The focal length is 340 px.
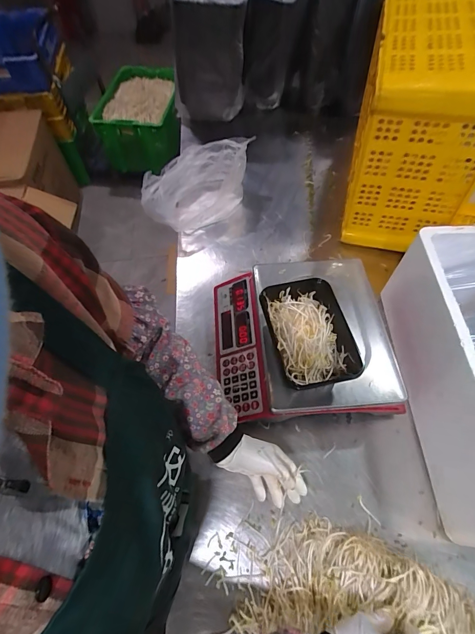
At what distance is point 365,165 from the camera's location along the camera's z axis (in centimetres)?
67.6

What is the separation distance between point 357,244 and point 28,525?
0.81 m

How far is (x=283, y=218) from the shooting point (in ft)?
2.91

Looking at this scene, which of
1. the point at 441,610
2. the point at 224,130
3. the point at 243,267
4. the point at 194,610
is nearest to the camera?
the point at 441,610

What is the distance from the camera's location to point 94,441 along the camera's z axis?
0.27 m

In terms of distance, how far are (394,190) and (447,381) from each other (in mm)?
405

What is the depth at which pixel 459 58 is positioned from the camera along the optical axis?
57.3cm

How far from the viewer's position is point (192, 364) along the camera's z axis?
1.590 feet

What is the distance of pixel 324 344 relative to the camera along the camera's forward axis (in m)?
0.52

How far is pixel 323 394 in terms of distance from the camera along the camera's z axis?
0.54 meters

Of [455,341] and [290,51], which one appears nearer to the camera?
[455,341]

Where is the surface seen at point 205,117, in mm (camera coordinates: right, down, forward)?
(-104, -649, 1099)

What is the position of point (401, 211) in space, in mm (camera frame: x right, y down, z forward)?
(360, -232, 741)

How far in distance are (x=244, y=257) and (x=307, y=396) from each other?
1.343 ft

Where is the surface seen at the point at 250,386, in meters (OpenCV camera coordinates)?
(0.023, 0.122, 0.591)

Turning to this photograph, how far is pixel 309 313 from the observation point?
55.1 centimetres

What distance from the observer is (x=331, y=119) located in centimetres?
110.3

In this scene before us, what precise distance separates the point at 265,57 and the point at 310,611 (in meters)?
1.31

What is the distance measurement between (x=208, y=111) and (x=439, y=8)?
64.2 cm

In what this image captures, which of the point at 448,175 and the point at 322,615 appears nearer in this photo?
the point at 322,615

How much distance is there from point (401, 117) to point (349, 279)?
0.942 feet

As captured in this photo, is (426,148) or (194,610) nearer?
(194,610)

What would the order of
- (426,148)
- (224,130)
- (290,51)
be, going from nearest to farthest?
1. (426,148)
2. (290,51)
3. (224,130)
